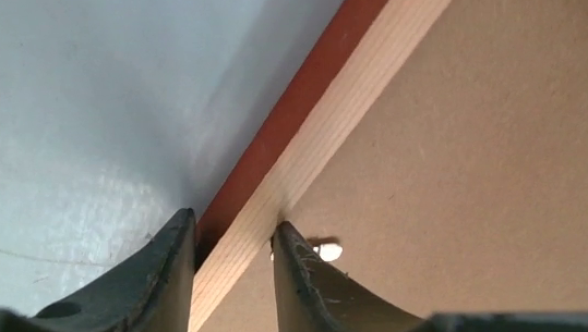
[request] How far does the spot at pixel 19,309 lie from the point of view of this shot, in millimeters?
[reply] 156 millimetres
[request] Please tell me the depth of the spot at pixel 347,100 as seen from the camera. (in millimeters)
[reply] 129 millimetres
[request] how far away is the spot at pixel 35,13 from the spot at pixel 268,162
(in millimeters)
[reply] 71 millimetres
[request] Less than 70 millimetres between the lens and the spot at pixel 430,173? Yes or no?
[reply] No
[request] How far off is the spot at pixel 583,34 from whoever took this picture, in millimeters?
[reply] 150 millimetres
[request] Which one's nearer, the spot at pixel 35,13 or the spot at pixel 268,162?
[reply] The spot at pixel 35,13
